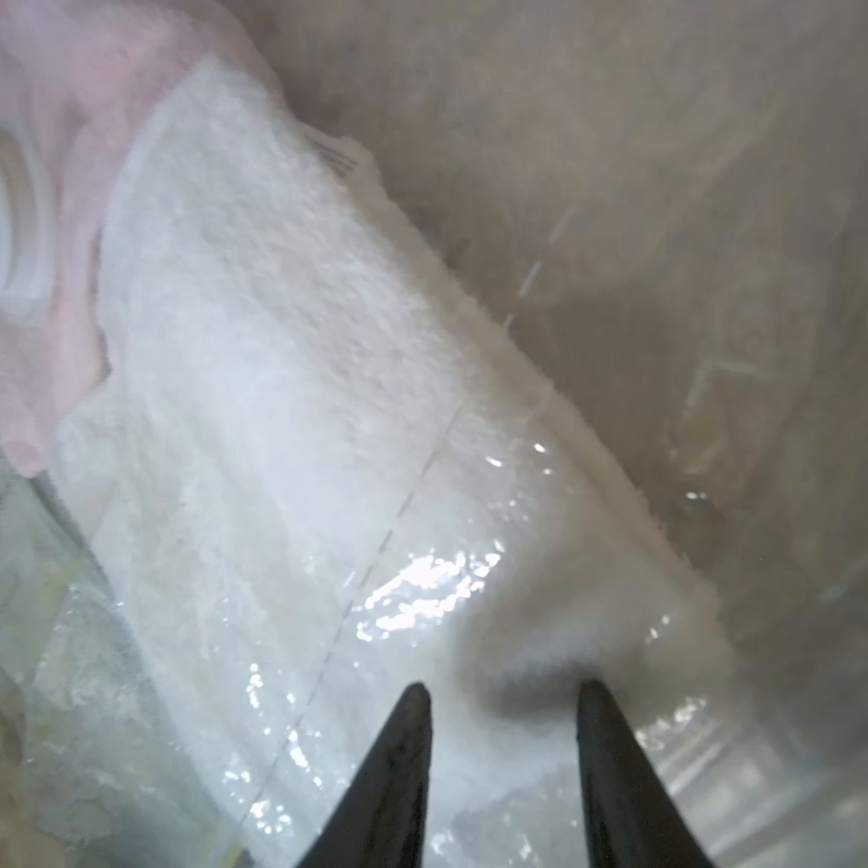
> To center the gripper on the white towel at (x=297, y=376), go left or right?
left
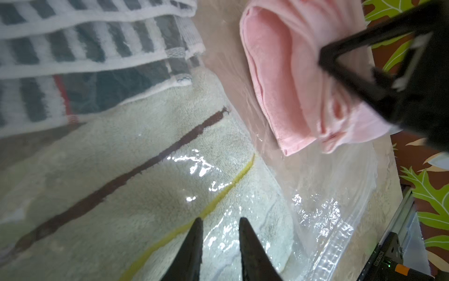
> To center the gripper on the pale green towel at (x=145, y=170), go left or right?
left
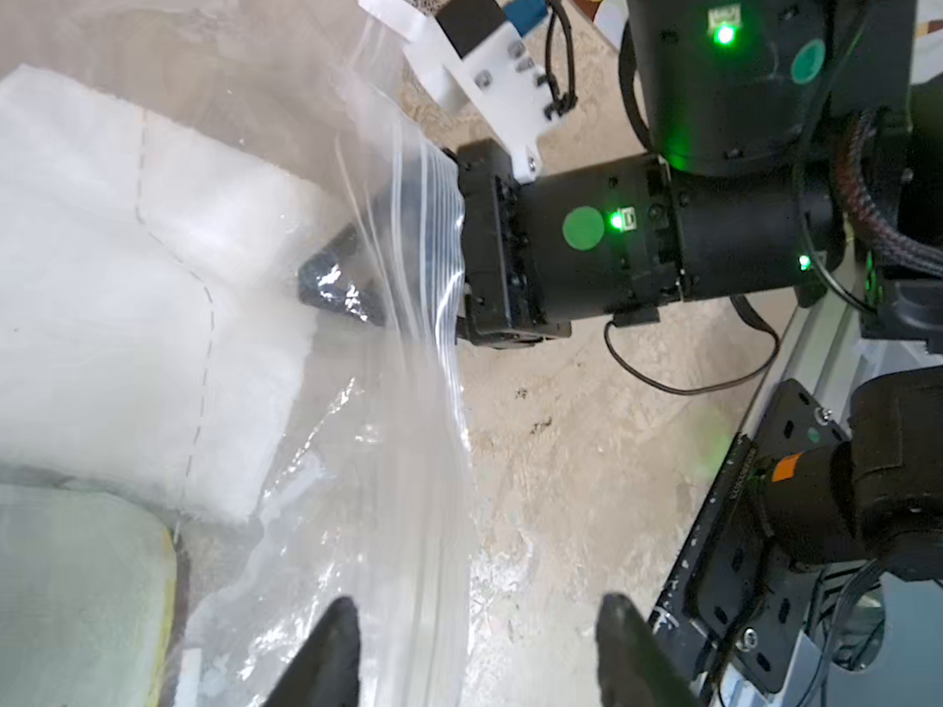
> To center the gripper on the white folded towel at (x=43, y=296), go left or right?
left
